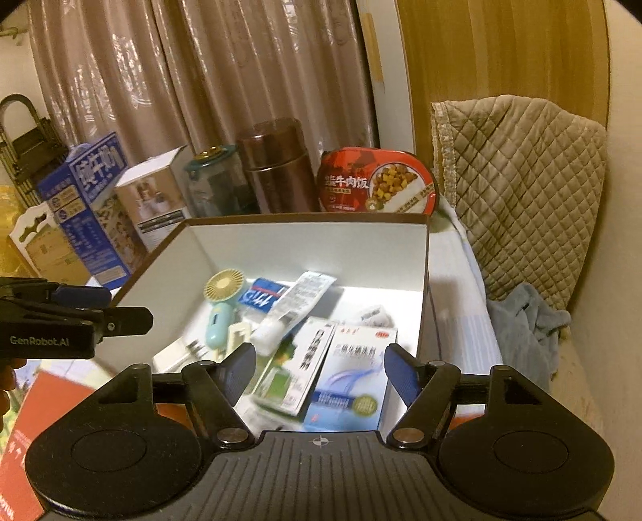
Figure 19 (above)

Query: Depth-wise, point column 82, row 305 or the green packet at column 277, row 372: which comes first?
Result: Point column 82, row 305
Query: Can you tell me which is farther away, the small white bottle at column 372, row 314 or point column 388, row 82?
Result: Point column 388, row 82
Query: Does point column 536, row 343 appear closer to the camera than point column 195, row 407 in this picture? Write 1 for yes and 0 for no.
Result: 0
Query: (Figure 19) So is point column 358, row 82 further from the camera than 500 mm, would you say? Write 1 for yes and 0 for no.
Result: 1
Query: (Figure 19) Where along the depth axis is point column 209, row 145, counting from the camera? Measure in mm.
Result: 1268 mm
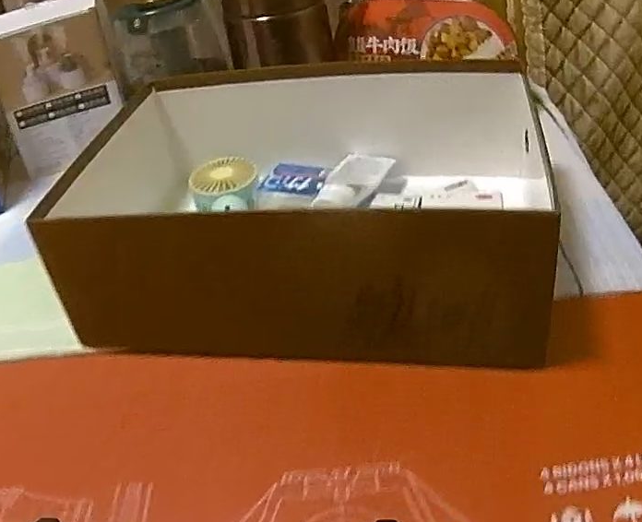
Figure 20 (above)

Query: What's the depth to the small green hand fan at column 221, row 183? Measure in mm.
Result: 607 mm
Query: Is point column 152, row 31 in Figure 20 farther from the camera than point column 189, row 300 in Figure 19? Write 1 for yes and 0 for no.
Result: 1
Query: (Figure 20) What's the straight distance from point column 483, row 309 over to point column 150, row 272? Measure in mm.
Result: 211 mm
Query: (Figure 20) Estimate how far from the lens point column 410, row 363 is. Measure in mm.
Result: 451 mm
